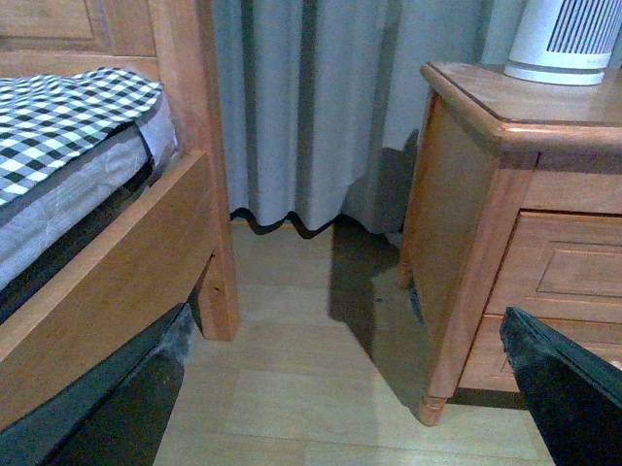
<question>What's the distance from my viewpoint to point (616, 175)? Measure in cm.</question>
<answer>approx. 36.9 centimetres</answer>
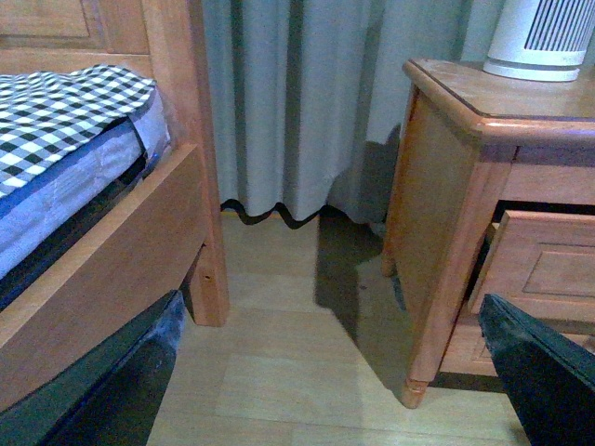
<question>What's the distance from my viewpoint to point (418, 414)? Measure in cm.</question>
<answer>approx. 60.0 centimetres</answer>
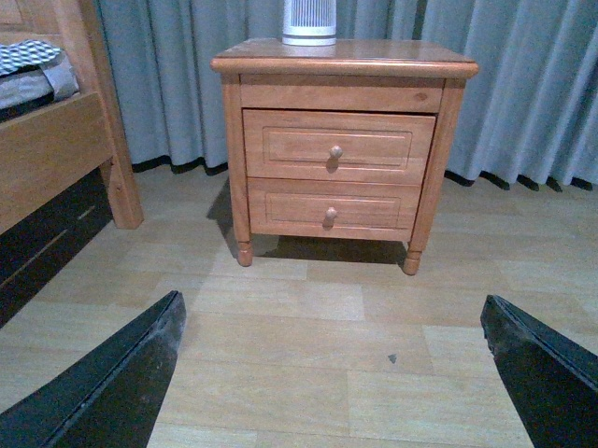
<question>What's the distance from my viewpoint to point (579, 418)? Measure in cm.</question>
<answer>approx. 7.1 centimetres</answer>
